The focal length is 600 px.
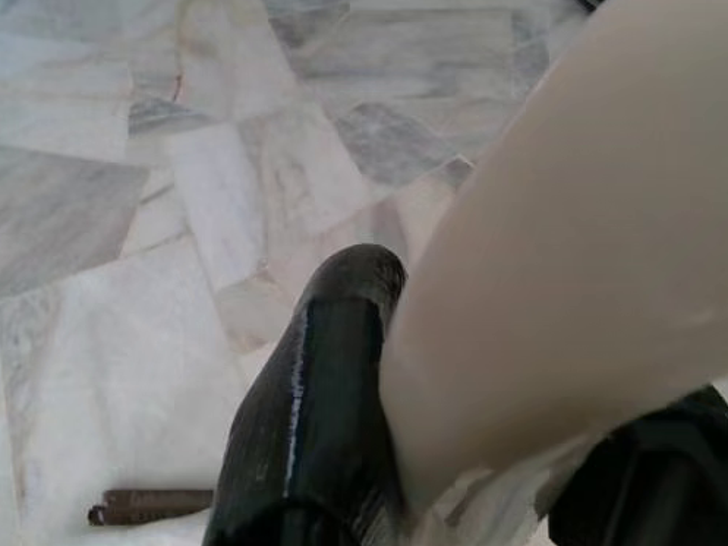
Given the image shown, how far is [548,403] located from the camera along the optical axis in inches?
3.81

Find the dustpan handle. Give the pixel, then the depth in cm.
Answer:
(624, 221), 8.0 cm

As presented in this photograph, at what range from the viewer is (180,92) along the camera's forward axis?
1134 mm

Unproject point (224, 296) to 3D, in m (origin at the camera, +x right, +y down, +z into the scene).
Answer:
(-0.208, 0.036, 0.891)

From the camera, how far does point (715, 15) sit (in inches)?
2.76

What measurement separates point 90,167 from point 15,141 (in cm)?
16.0

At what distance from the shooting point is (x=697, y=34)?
0.234 feet

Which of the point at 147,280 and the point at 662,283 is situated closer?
the point at 662,283

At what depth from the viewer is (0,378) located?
0.815m

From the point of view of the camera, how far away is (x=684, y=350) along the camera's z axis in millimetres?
85

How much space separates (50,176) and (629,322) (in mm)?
1102

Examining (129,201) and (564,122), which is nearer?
(564,122)

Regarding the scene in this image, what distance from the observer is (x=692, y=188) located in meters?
0.075

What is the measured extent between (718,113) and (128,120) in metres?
1.155

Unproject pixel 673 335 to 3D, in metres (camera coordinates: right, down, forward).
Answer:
(0.044, 0.009, 0.084)

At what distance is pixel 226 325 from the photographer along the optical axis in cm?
86.5

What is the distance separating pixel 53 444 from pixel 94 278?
253 millimetres

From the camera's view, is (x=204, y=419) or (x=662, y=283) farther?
(x=204, y=419)
